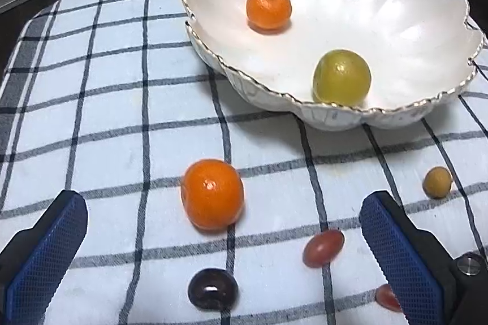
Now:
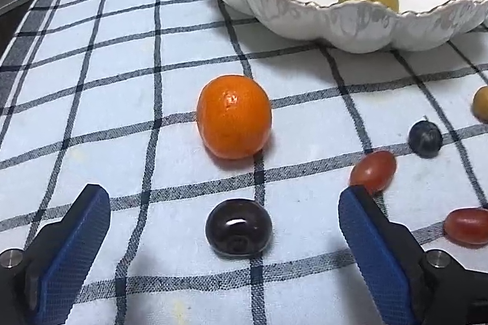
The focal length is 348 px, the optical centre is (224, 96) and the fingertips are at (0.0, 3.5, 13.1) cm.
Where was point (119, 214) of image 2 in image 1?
[117, 269]
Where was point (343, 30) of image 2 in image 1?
[313, 117]
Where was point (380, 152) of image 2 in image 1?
[332, 230]
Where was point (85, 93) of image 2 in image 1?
[80, 147]
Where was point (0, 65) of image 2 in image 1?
out of view
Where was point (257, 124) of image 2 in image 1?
[230, 206]
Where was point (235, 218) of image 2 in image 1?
[210, 285]
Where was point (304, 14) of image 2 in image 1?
[278, 98]
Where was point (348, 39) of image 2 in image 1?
[318, 122]
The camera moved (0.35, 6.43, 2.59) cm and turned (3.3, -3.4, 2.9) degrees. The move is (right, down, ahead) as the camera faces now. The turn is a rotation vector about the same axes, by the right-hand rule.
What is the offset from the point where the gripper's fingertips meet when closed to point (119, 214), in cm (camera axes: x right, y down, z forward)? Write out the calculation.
Same point in image 1: (117, 269)
Lens distortion: too large to triangulate
Depth ≈ 16.8 cm
Right of the camera ≈ -5.5 cm
Down from the camera ≈ 6.1 cm
From the fingertips = (right, down, depth) − fingertips = (-5.5, 6.1, 16.8) − (0.0, 3.5, 13.1) = (-5.5, 2.6, 3.7) cm
Would the fingertips close on that exact spot? no
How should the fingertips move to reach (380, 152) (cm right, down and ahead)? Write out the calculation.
Same point in image 1: (332, 230)
Lens distortion: too large to triangulate
Depth ≈ 16.5 cm
Right of the camera ≈ 8.1 cm
Down from the camera ≈ 2.9 cm
From the fingertips = (right, down, depth) − fingertips = (8.1, 2.9, 16.5) − (0.0, 3.5, 13.1) = (8.1, -0.6, 3.4) cm
Would the fingertips close on that exact spot? no
